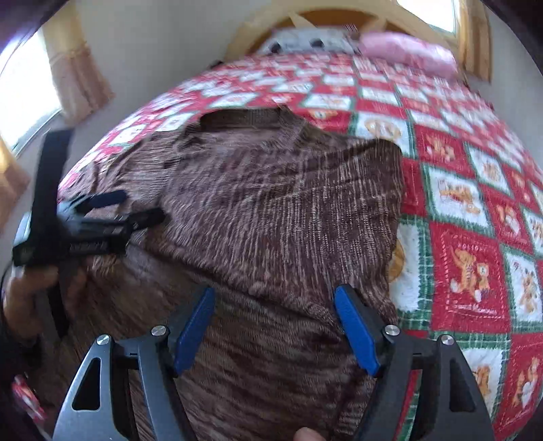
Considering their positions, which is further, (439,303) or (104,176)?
(104,176)

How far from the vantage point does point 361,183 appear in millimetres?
144

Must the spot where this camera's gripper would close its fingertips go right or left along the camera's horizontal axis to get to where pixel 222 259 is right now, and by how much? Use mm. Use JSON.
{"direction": "left", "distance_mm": 34}

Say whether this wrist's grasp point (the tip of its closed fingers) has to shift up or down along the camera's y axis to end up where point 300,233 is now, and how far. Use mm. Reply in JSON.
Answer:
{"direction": "up", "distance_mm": 36}

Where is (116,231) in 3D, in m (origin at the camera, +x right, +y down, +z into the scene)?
(-0.119, -0.001, 0.126)

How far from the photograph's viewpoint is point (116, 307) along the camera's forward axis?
0.411 ft

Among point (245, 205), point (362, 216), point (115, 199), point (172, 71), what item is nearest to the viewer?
point (362, 216)

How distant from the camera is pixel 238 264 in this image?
0.416 feet

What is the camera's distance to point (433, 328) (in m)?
0.089

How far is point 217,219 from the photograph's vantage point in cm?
15.6

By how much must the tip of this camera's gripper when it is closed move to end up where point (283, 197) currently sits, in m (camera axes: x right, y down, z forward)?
(0.006, -0.063, 0.027)

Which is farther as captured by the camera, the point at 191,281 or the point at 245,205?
the point at 245,205

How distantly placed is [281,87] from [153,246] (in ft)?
1.331

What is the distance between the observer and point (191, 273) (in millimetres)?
131

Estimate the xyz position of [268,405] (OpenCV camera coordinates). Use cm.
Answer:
(-0.2, 8.9, 8.0)

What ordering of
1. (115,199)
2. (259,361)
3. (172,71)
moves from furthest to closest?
(172,71)
(115,199)
(259,361)

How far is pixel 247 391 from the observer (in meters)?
0.085

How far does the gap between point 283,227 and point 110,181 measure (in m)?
0.295

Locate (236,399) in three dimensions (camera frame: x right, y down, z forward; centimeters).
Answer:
(-2.0, 8.7, 8.3)

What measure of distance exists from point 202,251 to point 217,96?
414 millimetres

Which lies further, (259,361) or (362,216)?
(362,216)

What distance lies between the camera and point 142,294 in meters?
0.129

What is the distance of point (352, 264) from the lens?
11.2 cm

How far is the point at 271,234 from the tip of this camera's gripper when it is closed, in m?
0.037

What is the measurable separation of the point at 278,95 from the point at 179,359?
41.1 centimetres

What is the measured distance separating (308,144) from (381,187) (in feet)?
0.309

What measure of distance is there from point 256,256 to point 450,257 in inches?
5.64
